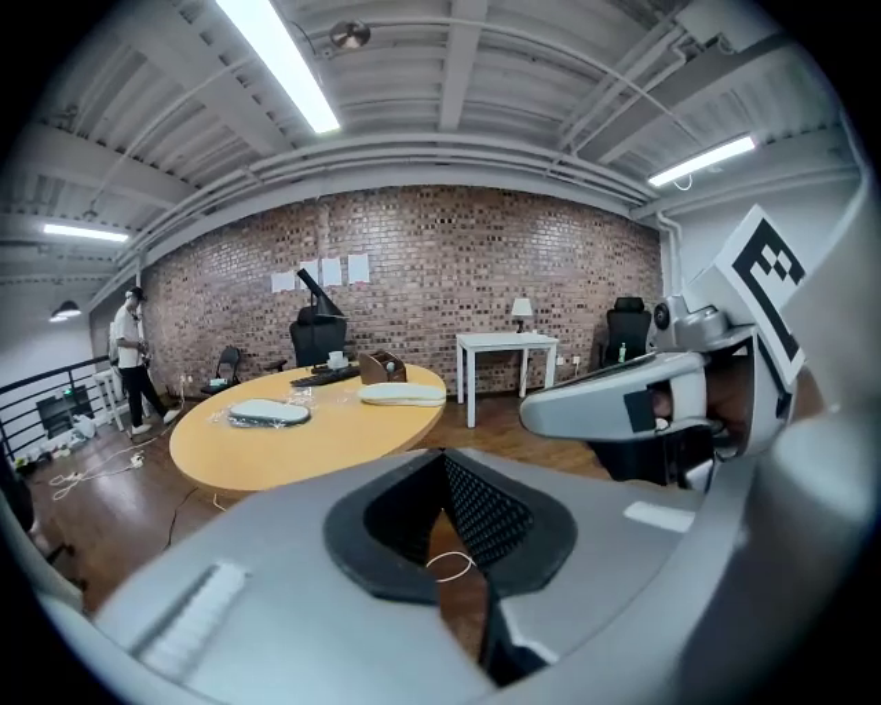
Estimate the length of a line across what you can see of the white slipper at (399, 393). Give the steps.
Real span ≈ 27.0 cm
Edge pixels: (358, 393), (445, 395)
Span in pixels = sqrt((445 - 358)^2 + (395 - 393)^2) = 87 px
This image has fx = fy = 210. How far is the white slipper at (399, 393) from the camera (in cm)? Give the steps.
Depth = focal length * real span / span in pixels = 210 * 27.0 / 87 = 65.2 cm
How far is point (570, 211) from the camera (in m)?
2.065
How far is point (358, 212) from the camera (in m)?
1.885
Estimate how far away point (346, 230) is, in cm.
190.6
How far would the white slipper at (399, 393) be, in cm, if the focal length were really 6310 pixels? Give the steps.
Depth = focal length * real span / span in pixels = 6310 * 27.0 / 87 = 1958.3 cm
